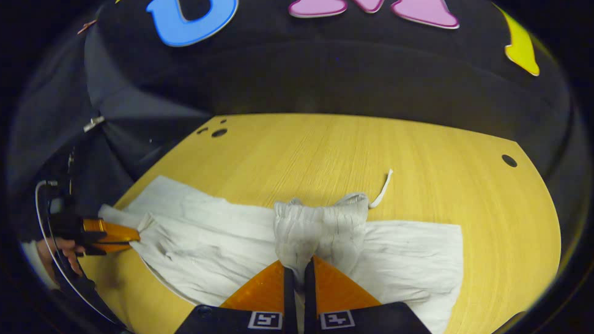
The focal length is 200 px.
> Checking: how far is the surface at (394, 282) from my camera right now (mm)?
About 156 millimetres.
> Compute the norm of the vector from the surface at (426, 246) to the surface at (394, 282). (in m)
About 0.07 metres.
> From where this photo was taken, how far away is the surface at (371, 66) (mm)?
About 369 millimetres.
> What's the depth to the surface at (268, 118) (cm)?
About 57 centimetres.
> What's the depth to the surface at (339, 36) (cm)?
About 32 centimetres.
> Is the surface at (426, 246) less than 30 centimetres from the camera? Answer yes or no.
Yes.
